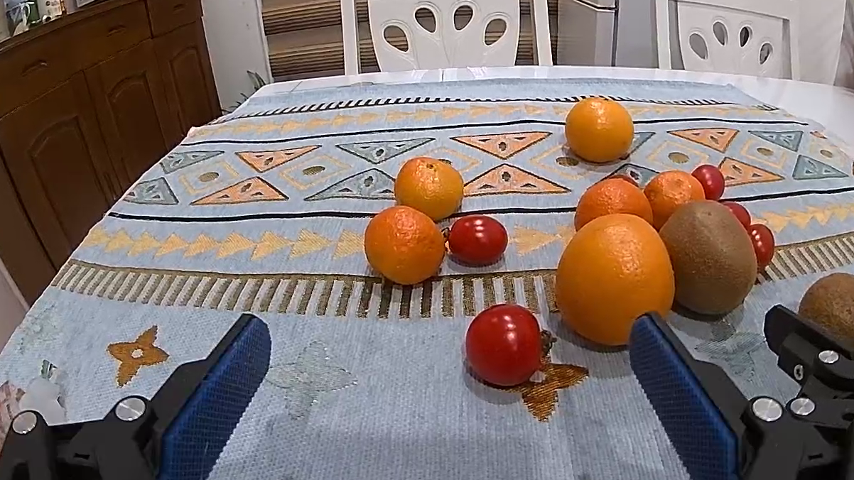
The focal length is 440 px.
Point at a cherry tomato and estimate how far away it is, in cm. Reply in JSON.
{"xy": [503, 337], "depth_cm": 16.3}
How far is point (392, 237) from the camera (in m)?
0.216
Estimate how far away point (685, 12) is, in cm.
67.1
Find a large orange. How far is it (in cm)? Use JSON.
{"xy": [614, 270], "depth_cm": 16.4}
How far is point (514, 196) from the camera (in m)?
0.299
